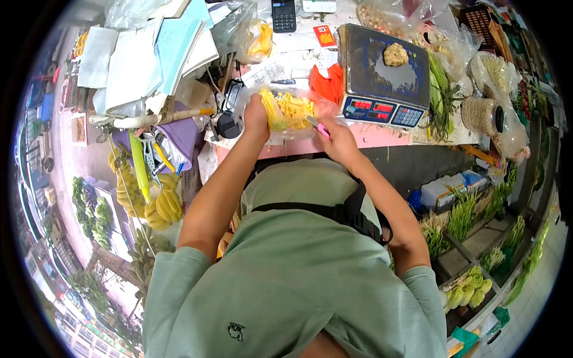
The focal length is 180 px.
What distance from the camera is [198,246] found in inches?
11.65

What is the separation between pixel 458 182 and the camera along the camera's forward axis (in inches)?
58.50

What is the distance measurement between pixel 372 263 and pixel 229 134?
0.543 meters

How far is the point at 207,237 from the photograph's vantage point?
0.312 meters

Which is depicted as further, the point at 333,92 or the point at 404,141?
the point at 404,141

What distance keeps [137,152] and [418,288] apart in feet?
2.240

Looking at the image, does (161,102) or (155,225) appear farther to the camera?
(155,225)

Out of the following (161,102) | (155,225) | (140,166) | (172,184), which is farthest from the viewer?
(155,225)

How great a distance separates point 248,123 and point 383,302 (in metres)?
0.416

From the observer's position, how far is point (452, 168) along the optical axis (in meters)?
1.530

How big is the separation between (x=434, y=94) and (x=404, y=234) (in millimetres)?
590

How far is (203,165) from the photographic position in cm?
92.6

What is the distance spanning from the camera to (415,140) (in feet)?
2.076

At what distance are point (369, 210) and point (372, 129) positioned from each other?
1.325ft

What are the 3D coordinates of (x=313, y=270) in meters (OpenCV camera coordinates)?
(0.025, 0.110, 0.203)

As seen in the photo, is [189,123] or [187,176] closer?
[189,123]

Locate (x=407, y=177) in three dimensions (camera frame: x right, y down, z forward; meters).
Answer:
(1.125, -0.022, 1.558)

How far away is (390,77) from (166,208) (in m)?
1.177

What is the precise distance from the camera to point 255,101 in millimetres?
407

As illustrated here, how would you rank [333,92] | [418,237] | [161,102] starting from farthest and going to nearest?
[333,92] → [418,237] → [161,102]

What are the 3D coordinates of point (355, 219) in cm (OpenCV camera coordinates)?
(9.7, 6.1, 27.0)

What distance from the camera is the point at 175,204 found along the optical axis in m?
0.877

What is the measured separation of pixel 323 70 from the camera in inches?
19.95
